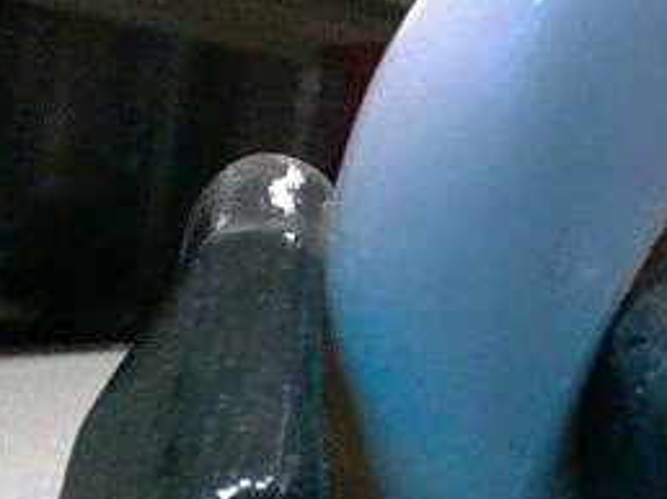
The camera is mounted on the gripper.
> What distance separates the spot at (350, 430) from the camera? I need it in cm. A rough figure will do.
Looks like 8 cm.
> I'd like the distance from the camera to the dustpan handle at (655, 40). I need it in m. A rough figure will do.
About 0.06 m.
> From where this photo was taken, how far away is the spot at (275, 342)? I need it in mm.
The camera is 67 mm from the spot at (275, 342).
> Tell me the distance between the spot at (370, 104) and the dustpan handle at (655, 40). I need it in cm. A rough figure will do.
Roughly 2 cm.
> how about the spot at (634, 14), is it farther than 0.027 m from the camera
yes
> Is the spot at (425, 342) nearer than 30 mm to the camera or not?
no
